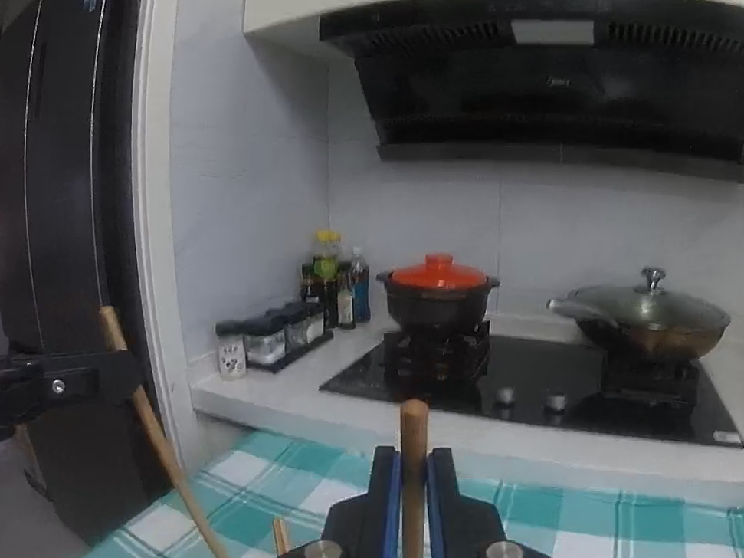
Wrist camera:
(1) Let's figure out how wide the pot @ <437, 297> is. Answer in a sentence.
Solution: I'd estimate 8.5 inches.
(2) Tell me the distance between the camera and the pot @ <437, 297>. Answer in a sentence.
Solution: I'd estimate 34.1 inches.
